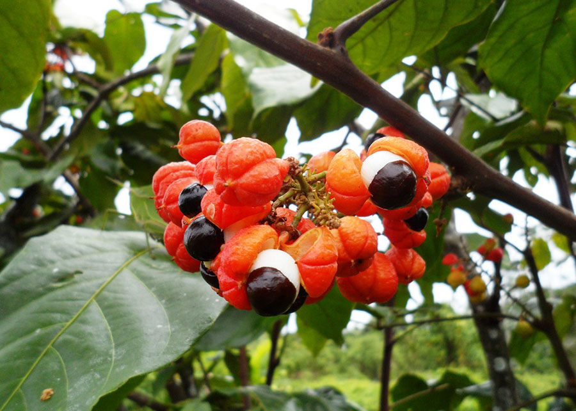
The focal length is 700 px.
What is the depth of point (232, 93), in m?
0.43
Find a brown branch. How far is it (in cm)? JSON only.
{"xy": [104, 95], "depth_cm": 49.2}
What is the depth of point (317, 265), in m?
0.21
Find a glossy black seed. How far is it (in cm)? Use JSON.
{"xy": [269, 291], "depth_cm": 20.5}
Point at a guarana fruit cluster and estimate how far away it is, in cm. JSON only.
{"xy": [296, 217], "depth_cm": 22.4}
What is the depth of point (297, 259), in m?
0.21
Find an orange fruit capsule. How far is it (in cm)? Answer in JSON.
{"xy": [248, 172], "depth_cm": 21.1}
